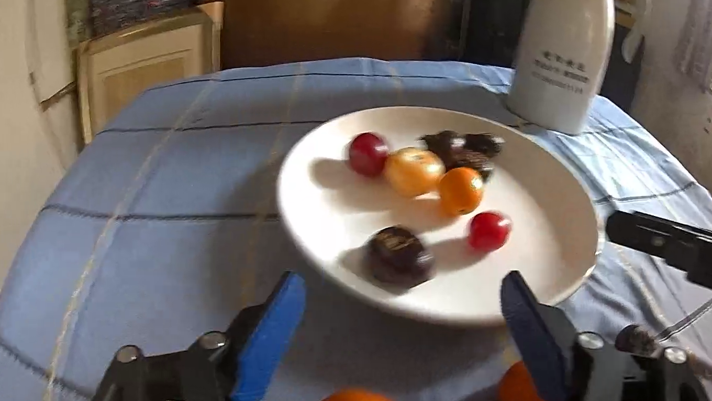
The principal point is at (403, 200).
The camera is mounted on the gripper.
Question: How many millimeters is the white jug from the camera along each axis? The axes are x right, y down, z forward; give signed x, y, z.
Answer: [226, -230, 345]

